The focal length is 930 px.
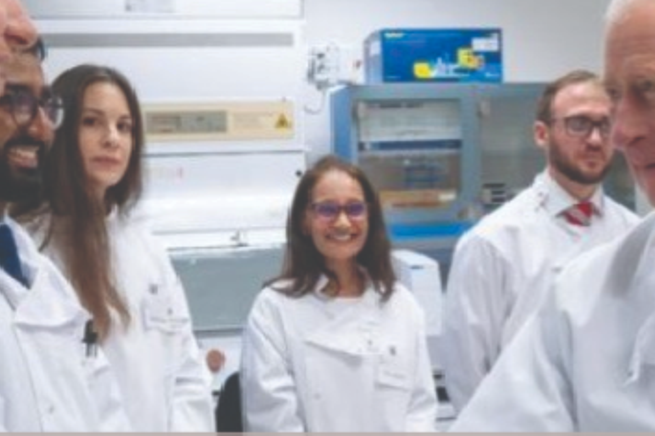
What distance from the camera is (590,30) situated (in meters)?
3.71

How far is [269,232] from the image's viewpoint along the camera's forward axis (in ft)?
8.10

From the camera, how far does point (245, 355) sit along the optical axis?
184 cm

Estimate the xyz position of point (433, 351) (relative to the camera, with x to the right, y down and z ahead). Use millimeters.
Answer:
(261, 330, 2292)

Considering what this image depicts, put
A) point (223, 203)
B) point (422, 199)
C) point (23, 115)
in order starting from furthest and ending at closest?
point (422, 199)
point (223, 203)
point (23, 115)

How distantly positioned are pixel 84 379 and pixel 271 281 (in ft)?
2.38

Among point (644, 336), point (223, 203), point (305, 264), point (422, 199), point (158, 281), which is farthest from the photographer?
point (422, 199)

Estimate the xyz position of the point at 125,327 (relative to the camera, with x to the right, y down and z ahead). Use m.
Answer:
(-0.32, 0.17, 1.48)

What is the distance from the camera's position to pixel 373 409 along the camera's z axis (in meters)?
1.81

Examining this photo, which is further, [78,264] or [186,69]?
[186,69]

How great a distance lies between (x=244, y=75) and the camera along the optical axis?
2487mm

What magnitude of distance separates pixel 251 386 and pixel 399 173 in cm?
142

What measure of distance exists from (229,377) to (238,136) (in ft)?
2.17

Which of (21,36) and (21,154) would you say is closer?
(21,36)

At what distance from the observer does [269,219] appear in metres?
2.46

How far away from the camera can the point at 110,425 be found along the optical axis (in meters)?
1.30

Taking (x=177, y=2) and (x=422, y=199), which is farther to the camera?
(x=422, y=199)

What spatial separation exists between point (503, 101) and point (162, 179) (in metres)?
1.27

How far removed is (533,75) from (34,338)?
2.90 meters

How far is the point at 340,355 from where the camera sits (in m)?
1.80

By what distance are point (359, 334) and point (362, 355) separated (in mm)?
43

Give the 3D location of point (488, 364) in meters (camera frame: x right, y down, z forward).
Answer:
(0.35, 0.32, 2.00)

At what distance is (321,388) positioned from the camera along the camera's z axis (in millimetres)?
1795
